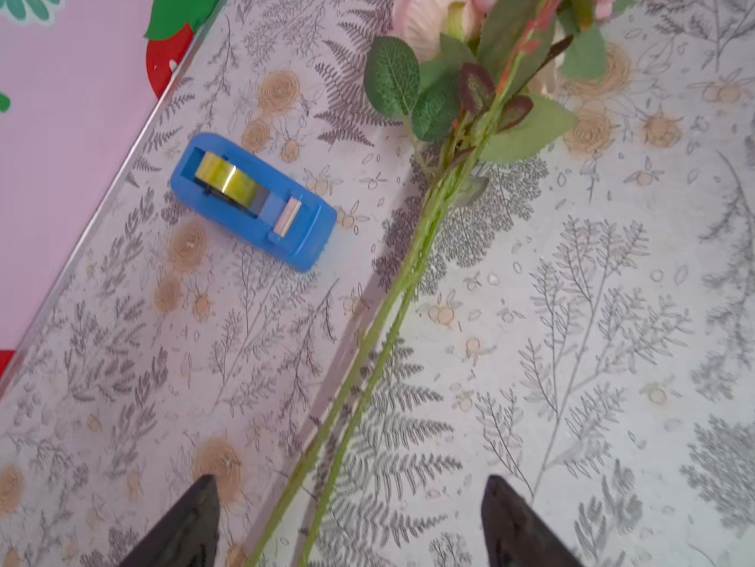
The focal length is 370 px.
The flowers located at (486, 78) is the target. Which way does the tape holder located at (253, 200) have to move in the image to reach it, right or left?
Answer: Right
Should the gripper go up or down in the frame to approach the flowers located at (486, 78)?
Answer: Up
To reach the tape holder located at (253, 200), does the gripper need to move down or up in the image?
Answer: Up
